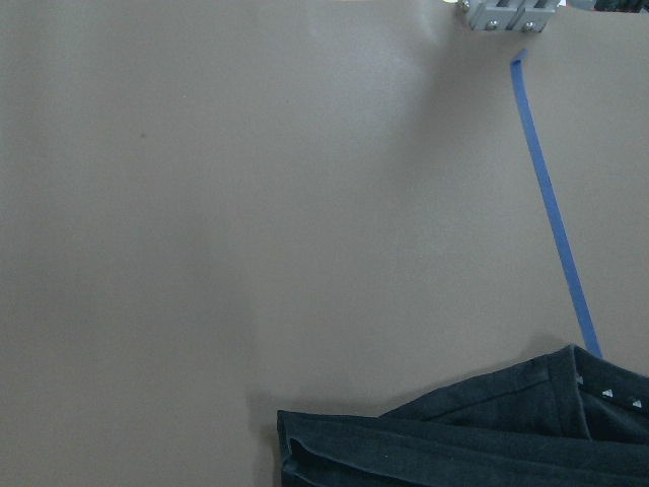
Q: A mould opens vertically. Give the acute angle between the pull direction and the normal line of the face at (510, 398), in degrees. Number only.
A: 5
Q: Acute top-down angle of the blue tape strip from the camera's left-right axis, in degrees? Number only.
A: 84
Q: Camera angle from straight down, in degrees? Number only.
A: 21
